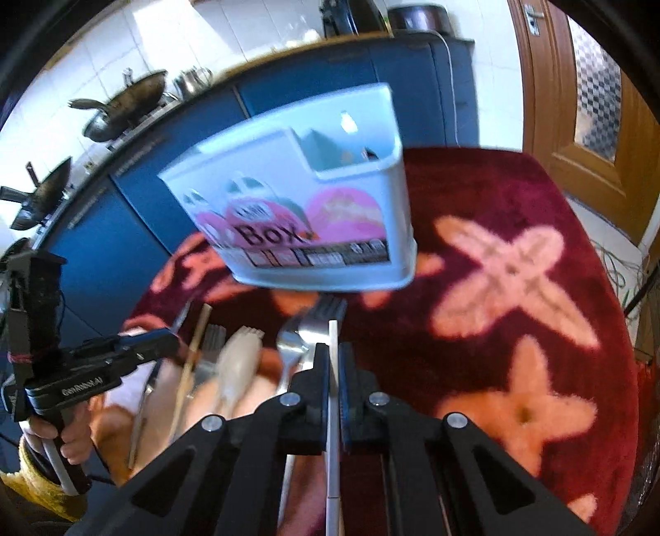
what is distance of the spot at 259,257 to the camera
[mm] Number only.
209
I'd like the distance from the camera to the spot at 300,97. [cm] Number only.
56.2
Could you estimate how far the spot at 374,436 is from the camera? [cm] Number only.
6.3
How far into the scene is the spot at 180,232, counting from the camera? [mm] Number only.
589
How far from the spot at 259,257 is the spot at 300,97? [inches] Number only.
24.3
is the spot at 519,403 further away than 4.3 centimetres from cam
Yes
